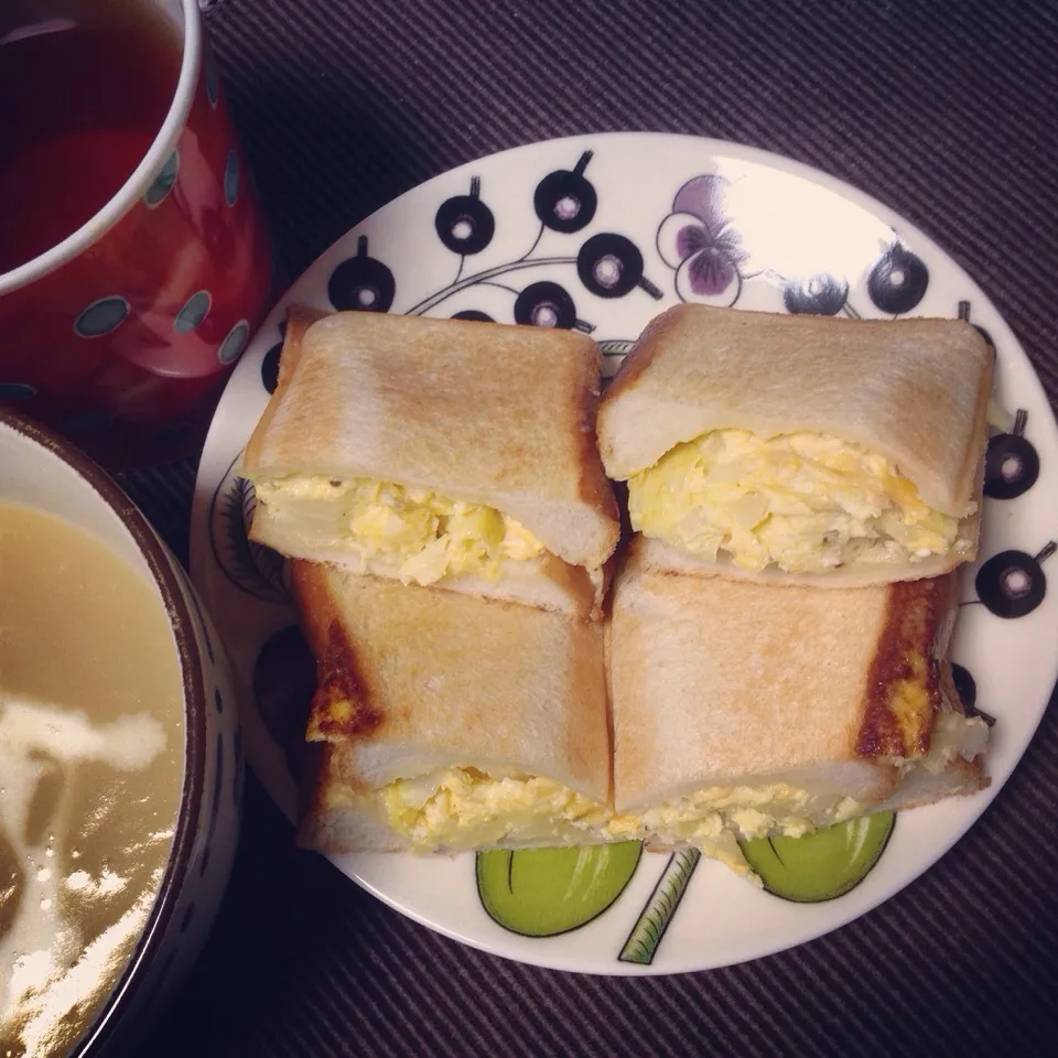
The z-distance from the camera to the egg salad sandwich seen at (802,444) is 35.1cm.
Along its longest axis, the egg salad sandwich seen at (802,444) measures 8.7cm.
